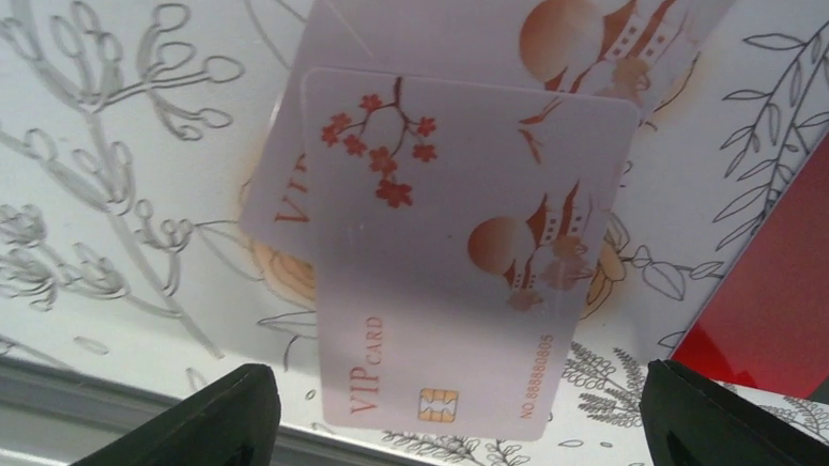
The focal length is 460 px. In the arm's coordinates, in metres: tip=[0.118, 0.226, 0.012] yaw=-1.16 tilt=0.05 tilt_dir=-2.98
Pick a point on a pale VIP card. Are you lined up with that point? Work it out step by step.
Pale VIP card: pixel (464, 172)
Going straight down, the gripper lands at: (465, 361)
Gap right in the picture ≈ 0.001 m
Gap up in the picture ≈ 0.045 m
Picture right, in the arm's axes = (cos(yaw), sin(yaw)) = (cos(-1.16), sin(-1.16)) = (0.399, -0.917)
Picture up, in the arm's axes = (-sin(yaw), cos(yaw)) = (0.917, 0.399)
Move = gap right × picture right + gap up × picture up = 0.001 × (0.399, -0.917) + 0.045 × (0.917, 0.399) = (0.042, 0.017) m
Target = tip + move = (0.118, 0.226) + (0.042, 0.017) = (0.160, 0.243) m
Length of the move = √(0.042² + 0.017²) = 0.045 m
Lined up (within 0.02 m)? 0.045 ≥ 0.02, so no
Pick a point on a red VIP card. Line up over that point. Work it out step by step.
Red VIP card: pixel (798, 334)
Going straight down, the gripper lands at: (465, 361)
Gap right in the picture ≈ 0.072 m
Gap up in the picture ≈ 0.007 m
Picture right, in the arm's axes = (cos(yaw), sin(yaw)) = (cos(-1.16), sin(-1.16)) = (0.399, -0.917)
Picture up, in the arm's axes = (-sin(yaw), cos(yaw)) = (0.917, 0.399)
Move = gap right × picture right + gap up × picture up = 0.072 × (0.399, -0.917) + 0.007 × (0.917, 0.399) = (0.035, -0.063) m
Target = tip + move = (0.118, 0.226) + (0.035, -0.063) = (0.153, 0.163) m
Length of the move = √(0.035² + (-0.063)²) = 0.072 m
Already lined up (within 0.02 m)? 0.072 ≥ 0.02, so no
